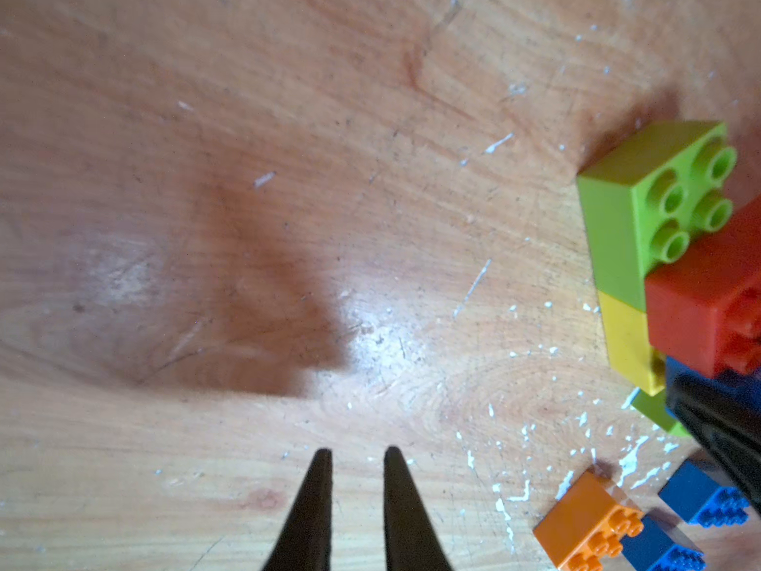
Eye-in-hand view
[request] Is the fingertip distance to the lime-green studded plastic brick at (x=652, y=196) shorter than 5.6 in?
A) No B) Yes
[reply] B) Yes
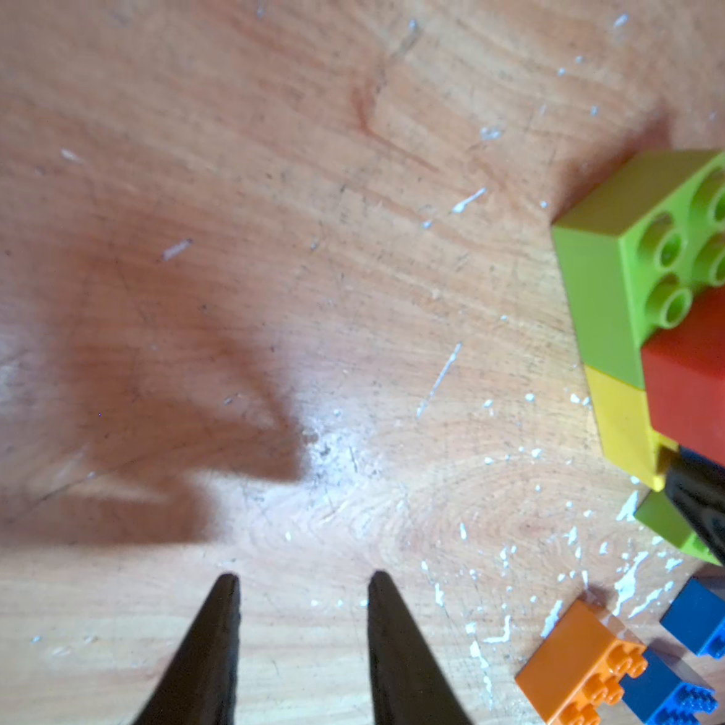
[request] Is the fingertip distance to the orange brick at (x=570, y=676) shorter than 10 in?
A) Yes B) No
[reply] A) Yes
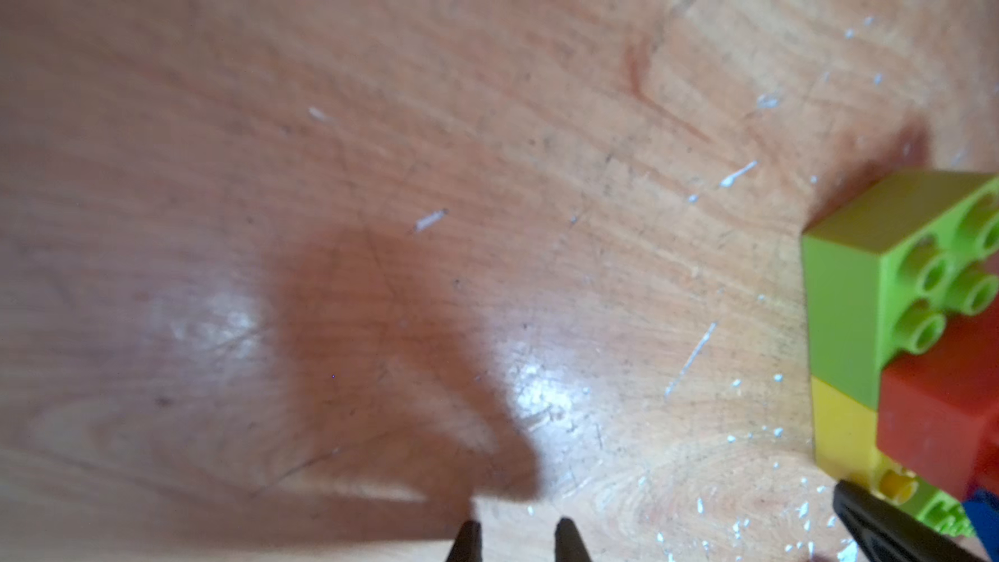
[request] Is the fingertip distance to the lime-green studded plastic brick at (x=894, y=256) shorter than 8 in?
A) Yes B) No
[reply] A) Yes
